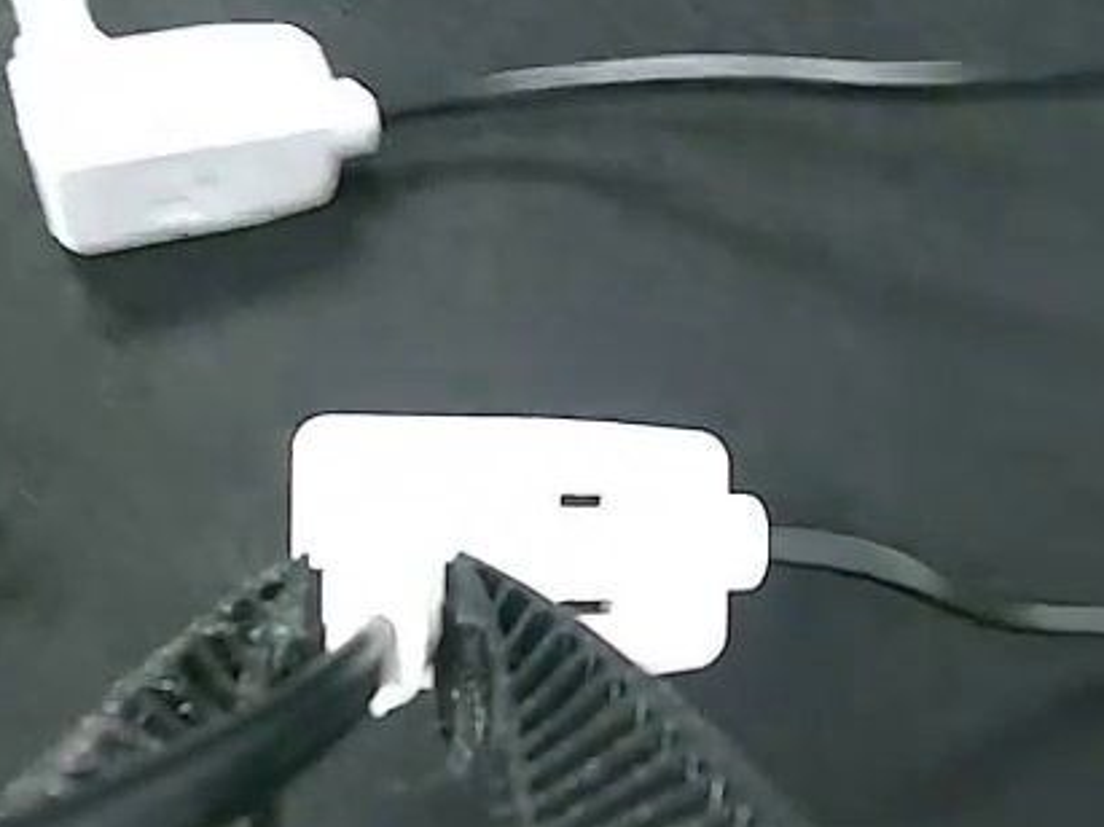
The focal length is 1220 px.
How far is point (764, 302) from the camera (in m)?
0.229
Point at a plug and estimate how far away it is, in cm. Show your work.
Position in the image: (194, 130)
Opposite edges: (8, 83), (302, 32)
Apparent size = √((302 − 8)² + (83 − 32)²) = 298 px
True size ≈ 4.9 cm
Depth = focal length × true size / apparent size = 1220 × 4.9 / 298 = 20.1 cm
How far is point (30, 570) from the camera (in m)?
0.197
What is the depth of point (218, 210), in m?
0.212
